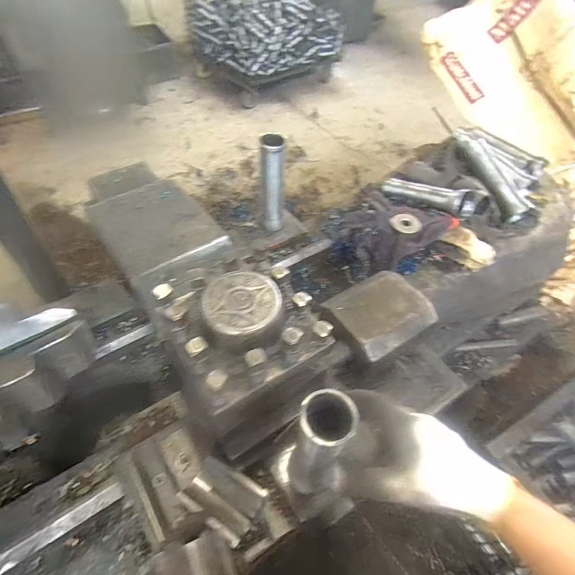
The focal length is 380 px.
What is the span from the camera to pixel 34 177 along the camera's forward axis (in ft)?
7.079

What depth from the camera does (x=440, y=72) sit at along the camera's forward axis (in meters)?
1.180

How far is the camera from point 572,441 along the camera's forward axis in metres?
1.030

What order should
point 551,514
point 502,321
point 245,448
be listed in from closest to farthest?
1. point 551,514
2. point 245,448
3. point 502,321

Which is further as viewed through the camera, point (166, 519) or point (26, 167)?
point (26, 167)

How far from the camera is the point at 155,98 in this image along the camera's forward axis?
2562 millimetres

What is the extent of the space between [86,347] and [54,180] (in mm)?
2166

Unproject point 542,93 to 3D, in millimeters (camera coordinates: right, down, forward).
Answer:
(714, -543, 1061)

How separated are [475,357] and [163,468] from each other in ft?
2.589

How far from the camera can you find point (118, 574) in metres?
0.510

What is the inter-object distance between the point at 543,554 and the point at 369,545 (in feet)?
3.502

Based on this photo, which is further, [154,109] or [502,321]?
[154,109]

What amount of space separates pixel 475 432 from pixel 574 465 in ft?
1.440

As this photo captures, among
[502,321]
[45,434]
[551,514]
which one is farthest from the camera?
[502,321]

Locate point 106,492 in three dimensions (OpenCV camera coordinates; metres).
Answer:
(-0.234, 0.264, 0.489)

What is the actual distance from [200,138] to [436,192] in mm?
2060

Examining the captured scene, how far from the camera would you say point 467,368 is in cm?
96.7

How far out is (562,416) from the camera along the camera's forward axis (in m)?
1.053

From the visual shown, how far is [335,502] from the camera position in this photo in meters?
0.470

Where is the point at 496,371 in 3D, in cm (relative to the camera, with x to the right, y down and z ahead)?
(82.6, 33.0, 149.4)

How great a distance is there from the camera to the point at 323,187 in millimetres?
2262

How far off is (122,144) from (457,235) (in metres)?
2.378

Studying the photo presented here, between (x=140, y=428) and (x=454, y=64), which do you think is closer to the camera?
(x=140, y=428)
